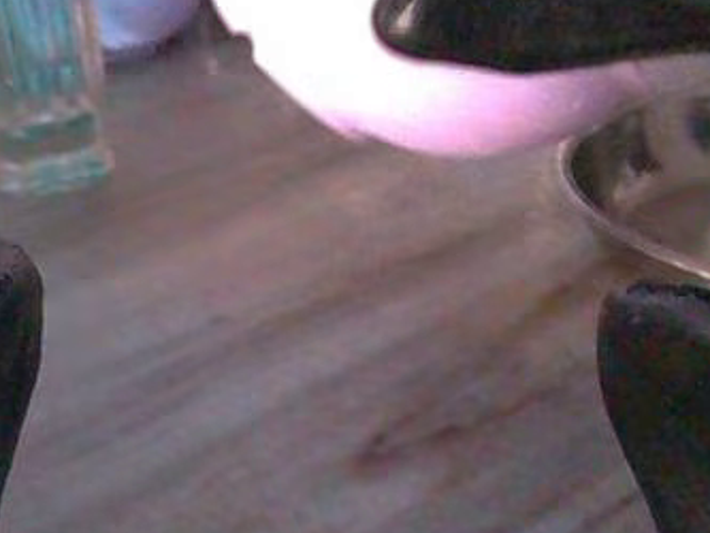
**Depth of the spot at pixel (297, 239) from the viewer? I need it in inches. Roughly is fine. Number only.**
12

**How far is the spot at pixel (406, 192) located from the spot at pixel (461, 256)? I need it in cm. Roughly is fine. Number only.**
5

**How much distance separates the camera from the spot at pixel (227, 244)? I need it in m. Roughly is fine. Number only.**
0.30

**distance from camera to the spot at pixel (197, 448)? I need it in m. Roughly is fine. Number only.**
0.21

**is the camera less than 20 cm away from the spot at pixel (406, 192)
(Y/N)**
N

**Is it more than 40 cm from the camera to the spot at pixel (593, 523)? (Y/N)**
N

